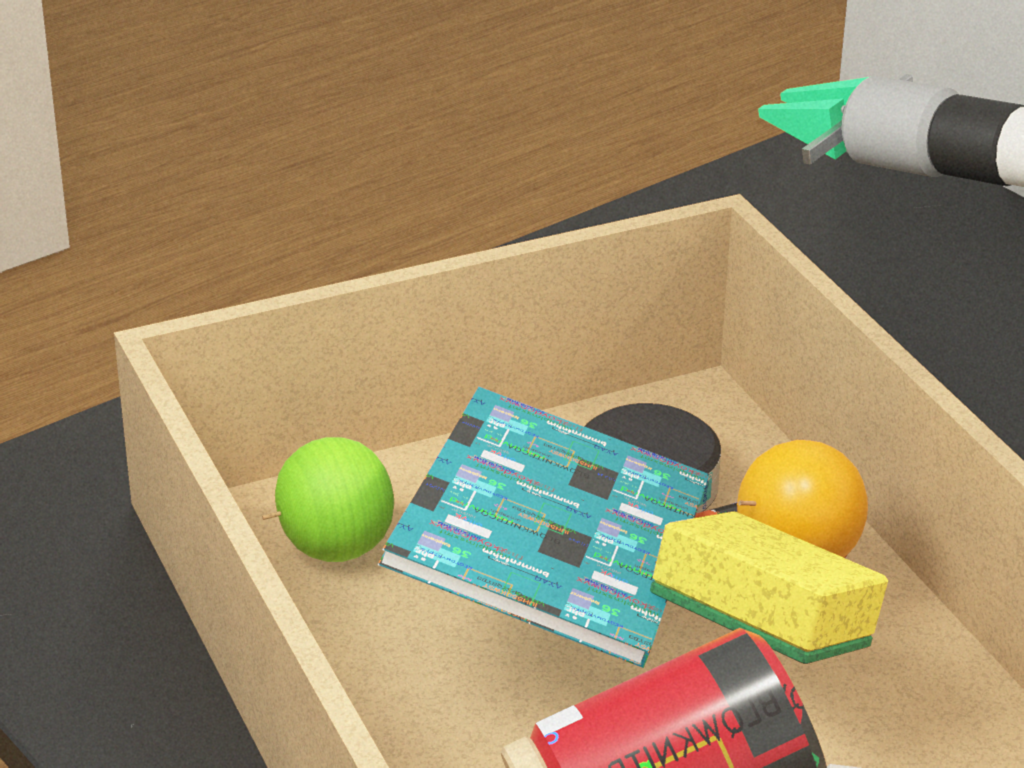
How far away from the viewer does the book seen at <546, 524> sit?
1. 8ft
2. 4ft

2

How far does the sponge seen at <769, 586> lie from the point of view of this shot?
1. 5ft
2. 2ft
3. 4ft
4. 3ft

3

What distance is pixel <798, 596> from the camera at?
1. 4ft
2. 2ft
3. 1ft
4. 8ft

1

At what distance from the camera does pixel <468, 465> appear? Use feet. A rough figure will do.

4ft

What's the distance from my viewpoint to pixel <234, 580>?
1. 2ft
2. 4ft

2

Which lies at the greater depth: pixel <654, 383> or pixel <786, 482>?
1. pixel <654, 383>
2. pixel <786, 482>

1

